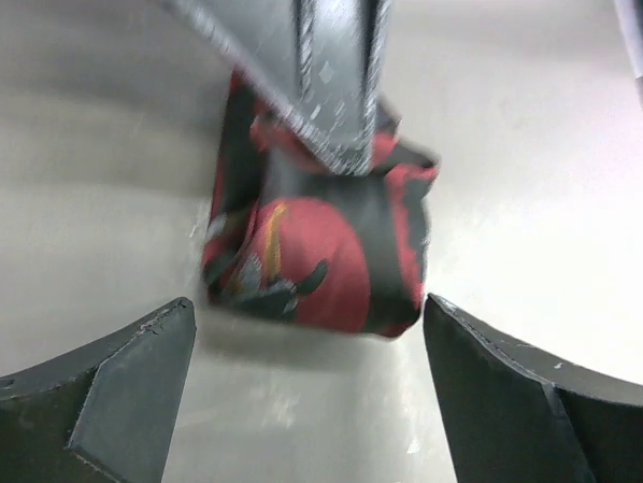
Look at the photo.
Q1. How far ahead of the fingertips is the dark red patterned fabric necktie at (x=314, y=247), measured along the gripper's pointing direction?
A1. In the pointing direction, the distance still to close between the jaws and the dark red patterned fabric necktie at (x=314, y=247) is 0.2 in.

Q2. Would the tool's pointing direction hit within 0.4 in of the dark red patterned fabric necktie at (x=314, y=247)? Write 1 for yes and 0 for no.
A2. 0

